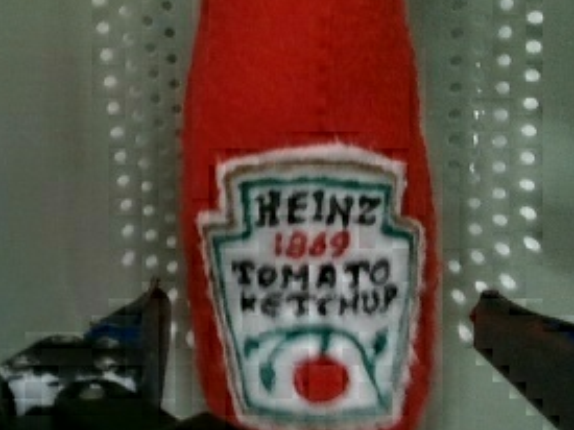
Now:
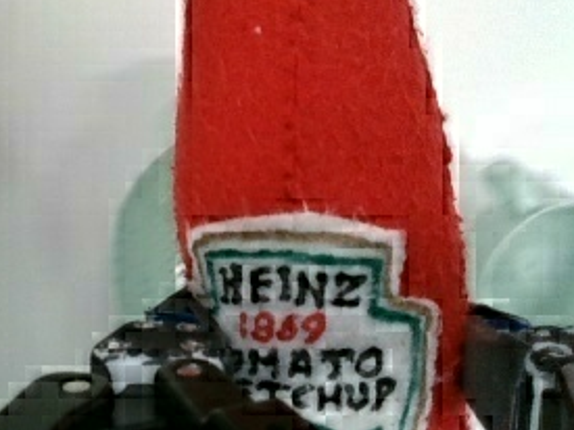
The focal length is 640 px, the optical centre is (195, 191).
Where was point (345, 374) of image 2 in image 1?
moved
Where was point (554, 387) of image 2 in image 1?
on the gripper
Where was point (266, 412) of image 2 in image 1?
on the gripper
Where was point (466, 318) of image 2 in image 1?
on the gripper
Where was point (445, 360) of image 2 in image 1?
moved
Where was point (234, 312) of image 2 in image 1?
moved
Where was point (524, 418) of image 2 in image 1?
on the gripper
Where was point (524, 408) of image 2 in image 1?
on the gripper
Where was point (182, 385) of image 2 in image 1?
on the gripper
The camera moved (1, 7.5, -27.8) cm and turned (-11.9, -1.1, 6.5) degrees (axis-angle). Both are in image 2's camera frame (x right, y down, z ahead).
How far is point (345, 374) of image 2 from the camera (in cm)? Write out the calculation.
Match in image 1: it moved, so can't triangulate
Depth by eye ≈ 13.6 cm
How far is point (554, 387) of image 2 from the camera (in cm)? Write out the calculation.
Match in image 1: it moves with the camera, so can't triangulate
Depth by eye ≈ 11.2 cm
